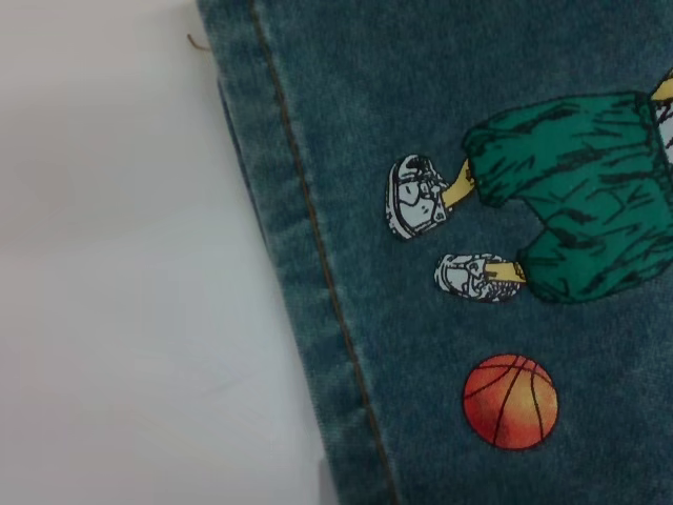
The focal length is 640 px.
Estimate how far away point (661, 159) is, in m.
0.190
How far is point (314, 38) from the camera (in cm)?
19.3
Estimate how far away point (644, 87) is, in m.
0.191
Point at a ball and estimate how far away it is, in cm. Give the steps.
Pixel: (510, 402)
Edges: (510, 355), (510, 449)
Size in the image = 449 − 355 = 94 px
Physical size ≈ 2.7 cm
Distance from the camera = focal length × physical size / size in the image = 640 × 2.7 / 94 = 18.4 cm
